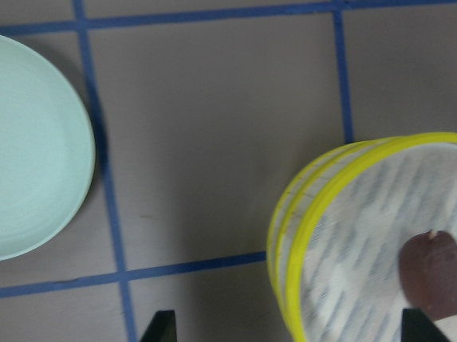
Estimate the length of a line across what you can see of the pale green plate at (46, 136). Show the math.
Real span ≈ 17.3 cm
Edges: (47, 60), (47, 240)
Span in pixels = 240 − 60 = 180 px
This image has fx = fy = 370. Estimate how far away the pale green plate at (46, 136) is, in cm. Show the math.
Distance from the camera = focal length × real span ÷ span in pixels = 370 × 17.3 ÷ 180 = 35.6 cm
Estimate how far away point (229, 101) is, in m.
0.376
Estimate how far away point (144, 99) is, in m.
0.368
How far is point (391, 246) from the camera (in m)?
0.308
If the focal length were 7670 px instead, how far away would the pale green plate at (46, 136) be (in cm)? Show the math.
Distance from the camera = focal length × real span ÷ span in pixels = 7670 × 17.3 ÷ 180 = 737.2 cm
